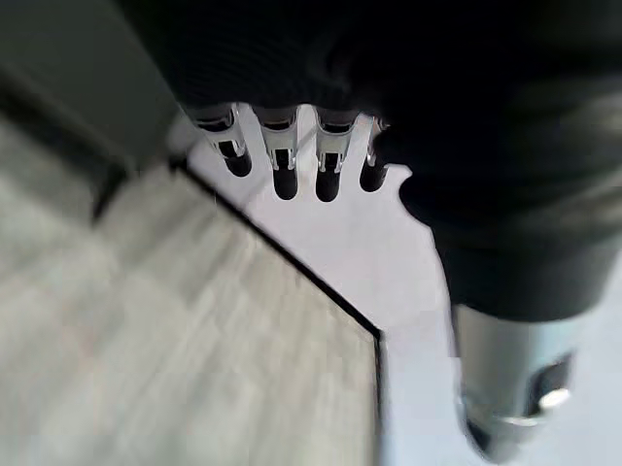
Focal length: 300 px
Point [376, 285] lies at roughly 1098 millimetres from the camera.
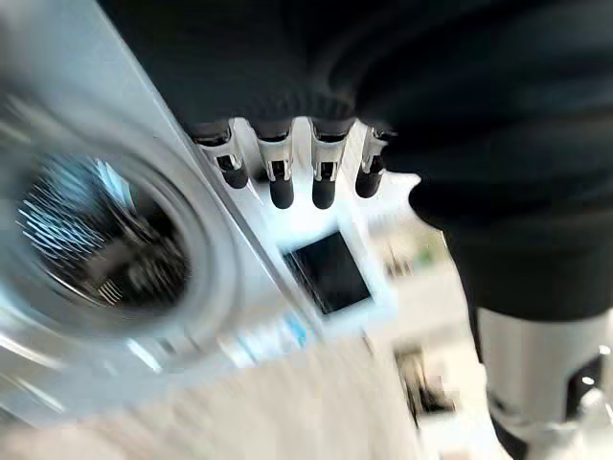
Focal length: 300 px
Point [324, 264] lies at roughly 450 millimetres from the camera.
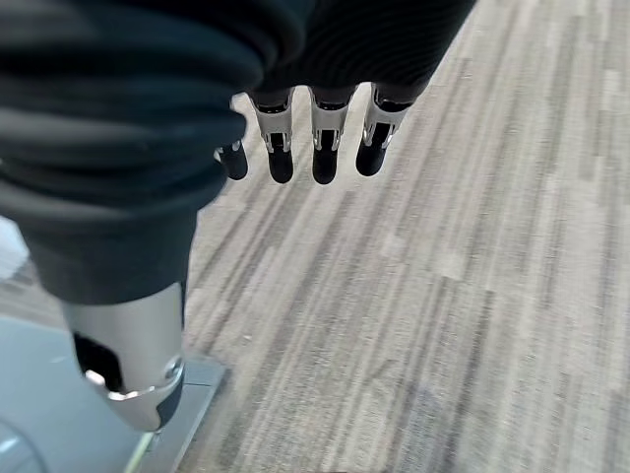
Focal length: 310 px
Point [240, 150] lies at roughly 159 millimetres from the camera.
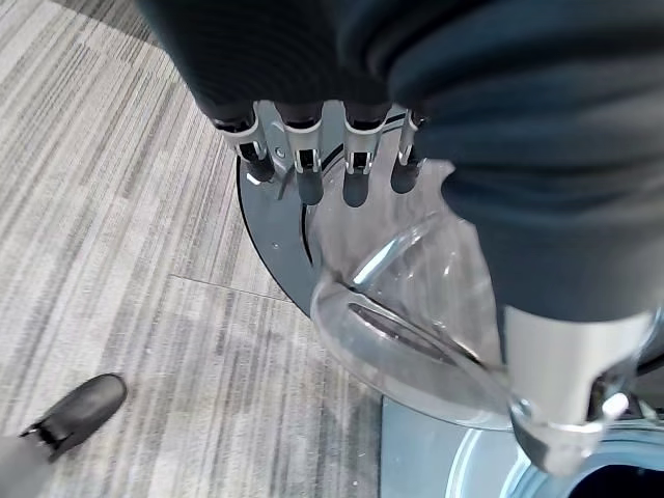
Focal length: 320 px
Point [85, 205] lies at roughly 545 millimetres from the camera.
